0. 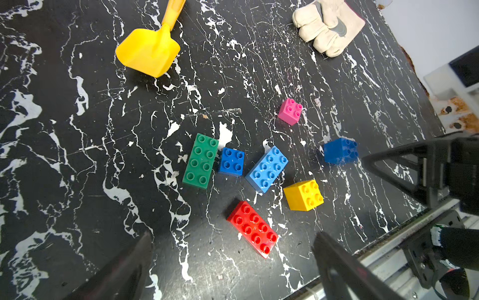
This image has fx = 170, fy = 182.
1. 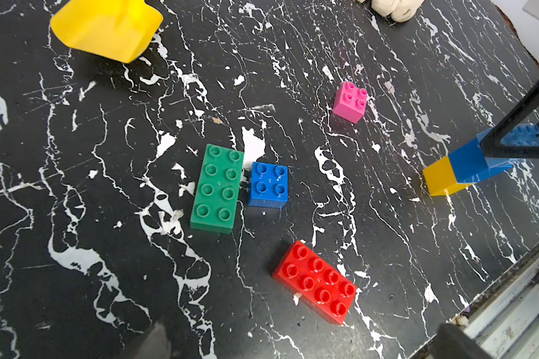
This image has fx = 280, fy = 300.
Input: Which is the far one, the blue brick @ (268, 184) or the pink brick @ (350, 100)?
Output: pink brick
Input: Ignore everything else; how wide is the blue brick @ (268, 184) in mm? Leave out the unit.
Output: 30
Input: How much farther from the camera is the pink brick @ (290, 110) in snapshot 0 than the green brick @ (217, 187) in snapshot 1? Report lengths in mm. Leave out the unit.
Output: 66
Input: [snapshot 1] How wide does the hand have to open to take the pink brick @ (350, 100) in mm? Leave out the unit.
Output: 35
